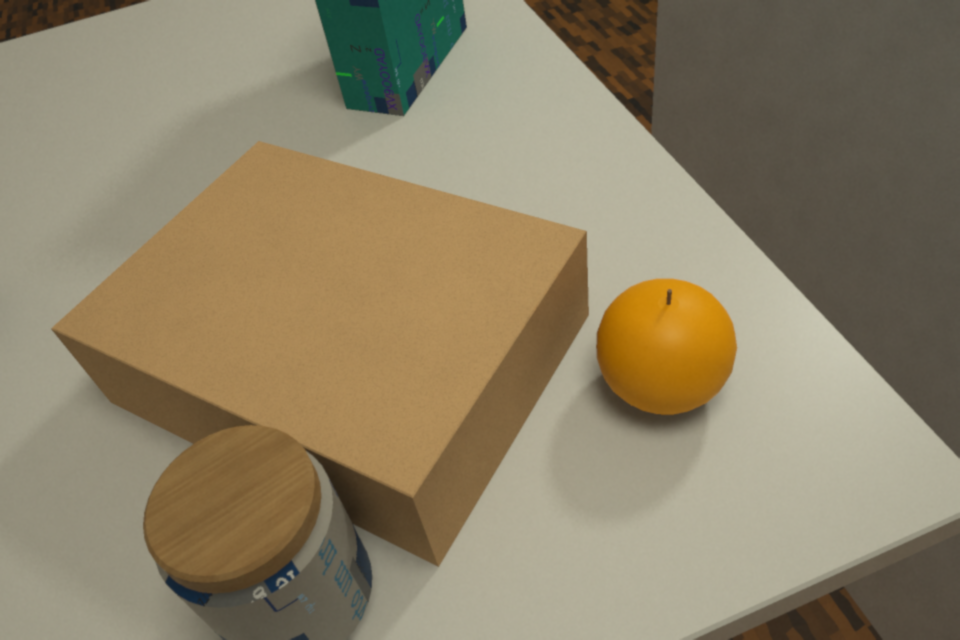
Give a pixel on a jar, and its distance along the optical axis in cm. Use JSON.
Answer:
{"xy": [258, 539], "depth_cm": 32.6}

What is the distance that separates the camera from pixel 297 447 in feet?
1.162

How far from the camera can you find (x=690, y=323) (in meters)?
0.420

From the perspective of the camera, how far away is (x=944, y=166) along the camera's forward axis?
781 millimetres

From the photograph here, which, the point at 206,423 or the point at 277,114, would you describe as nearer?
the point at 206,423

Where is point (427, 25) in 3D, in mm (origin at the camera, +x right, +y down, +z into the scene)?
(-47, -266, 712)

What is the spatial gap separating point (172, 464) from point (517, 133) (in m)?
0.420

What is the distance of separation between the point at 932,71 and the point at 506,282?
0.562 meters

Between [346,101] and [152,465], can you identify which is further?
[346,101]

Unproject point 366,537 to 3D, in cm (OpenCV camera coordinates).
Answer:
(-6.3, 12.1, 43.8)

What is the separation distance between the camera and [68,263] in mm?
626

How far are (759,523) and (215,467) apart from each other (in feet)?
0.907

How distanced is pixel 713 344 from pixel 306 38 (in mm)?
590

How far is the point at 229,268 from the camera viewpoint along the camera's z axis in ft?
1.584

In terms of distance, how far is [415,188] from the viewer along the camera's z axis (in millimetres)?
512

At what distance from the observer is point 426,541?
0.400 meters

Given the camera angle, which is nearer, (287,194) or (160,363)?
(160,363)

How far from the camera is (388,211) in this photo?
19.70 inches
